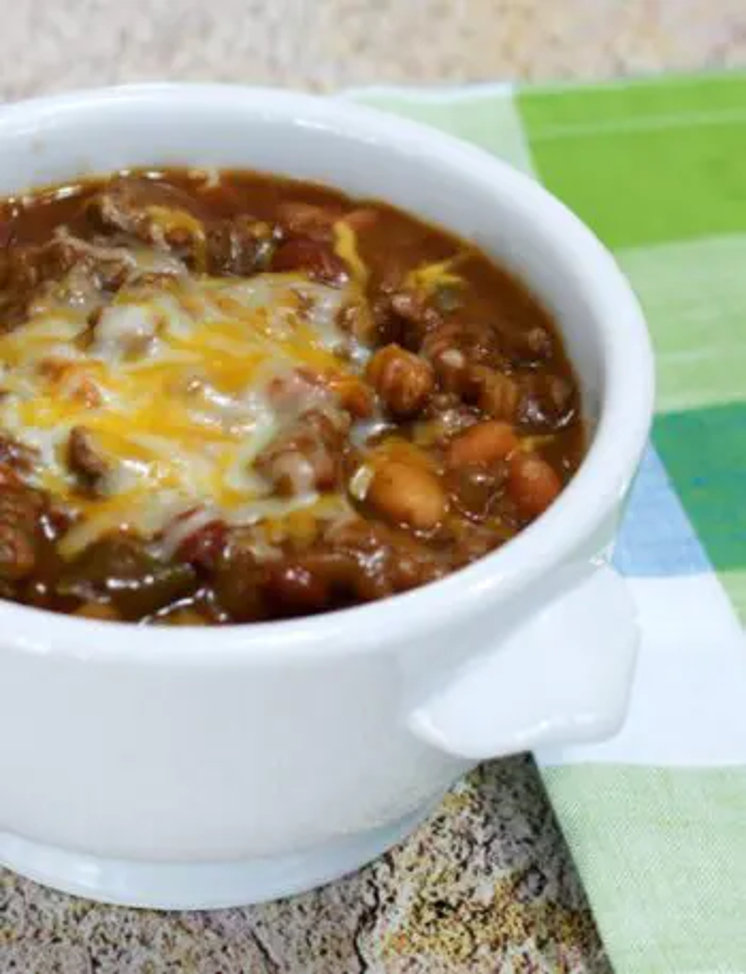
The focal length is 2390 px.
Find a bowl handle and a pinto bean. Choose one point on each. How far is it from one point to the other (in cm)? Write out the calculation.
Bowl handle: pixel (542, 678), depth ≈ 32.3 cm
Pinto bean: pixel (408, 495), depth ≈ 34.4 cm
Difference across the image ≈ 3.0 cm
Depth difference = 34.4 - 32.3 = 2.1 cm
Distance = sqrt(difference across the image^2 + depth difference^2) = sqrt(3.0^2 + 2.1^2) = 3.7 cm
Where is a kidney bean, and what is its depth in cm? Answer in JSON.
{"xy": [401, 380], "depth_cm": 36.3}
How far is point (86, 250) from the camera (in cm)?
39.1
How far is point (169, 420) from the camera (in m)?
0.35
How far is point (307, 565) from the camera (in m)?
0.33
